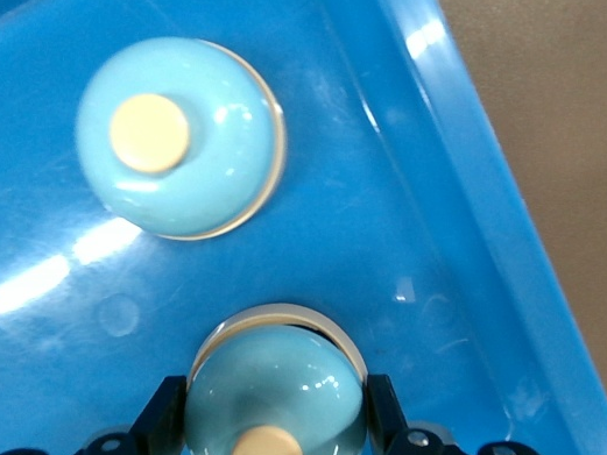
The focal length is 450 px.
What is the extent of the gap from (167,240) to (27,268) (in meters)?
0.053

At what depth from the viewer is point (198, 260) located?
160 millimetres

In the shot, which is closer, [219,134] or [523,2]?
[219,134]

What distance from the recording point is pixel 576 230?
156mm

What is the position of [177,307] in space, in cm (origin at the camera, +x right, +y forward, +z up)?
(-4.5, 16.2, -2.9)

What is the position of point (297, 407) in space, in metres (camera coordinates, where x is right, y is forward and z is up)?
(-0.002, 0.122, -0.049)

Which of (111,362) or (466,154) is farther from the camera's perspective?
(111,362)

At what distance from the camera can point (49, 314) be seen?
164mm

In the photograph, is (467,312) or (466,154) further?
(467,312)

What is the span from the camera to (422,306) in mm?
158

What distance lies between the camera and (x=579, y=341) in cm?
12.6

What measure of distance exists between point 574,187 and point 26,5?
0.644ft

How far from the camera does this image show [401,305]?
158 millimetres

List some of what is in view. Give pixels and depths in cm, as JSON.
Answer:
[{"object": "light blue bell", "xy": [274, 410], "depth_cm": 12.2}]

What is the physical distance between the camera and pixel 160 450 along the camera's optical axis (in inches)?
4.90

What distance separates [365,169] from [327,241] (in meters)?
0.028

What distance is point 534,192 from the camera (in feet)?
0.508

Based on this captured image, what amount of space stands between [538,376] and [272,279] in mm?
89
